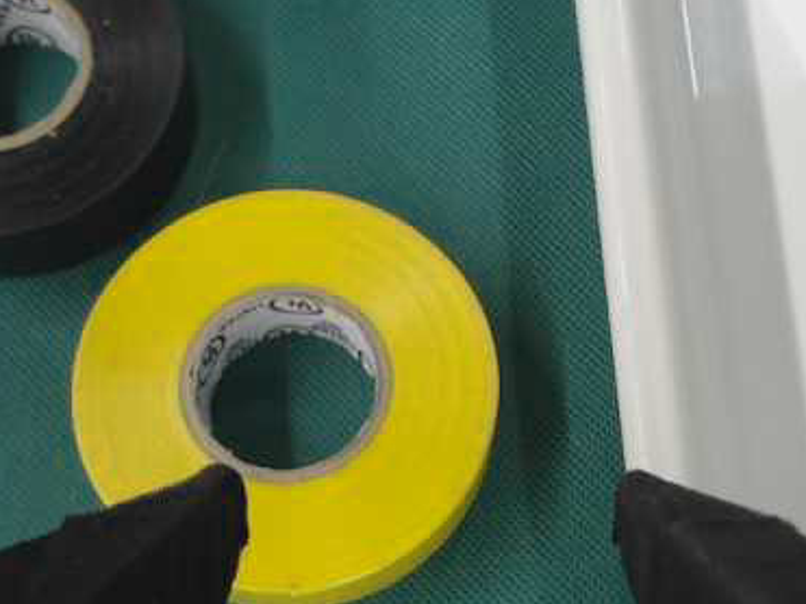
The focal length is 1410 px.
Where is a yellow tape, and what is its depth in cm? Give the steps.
Position in the image: (259, 266)
Endpoints: (127, 263), (459, 519)
Apparent size = √((459 − 127)² + (519 − 263)²) = 419 px
Actual size ≈ 7.4 cm
Depth = focal length × actual size ÷ apparent size = 1410 × 7.4 ÷ 419 = 24.9 cm
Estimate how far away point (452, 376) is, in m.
0.244
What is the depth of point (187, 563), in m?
0.133
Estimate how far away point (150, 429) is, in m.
0.240
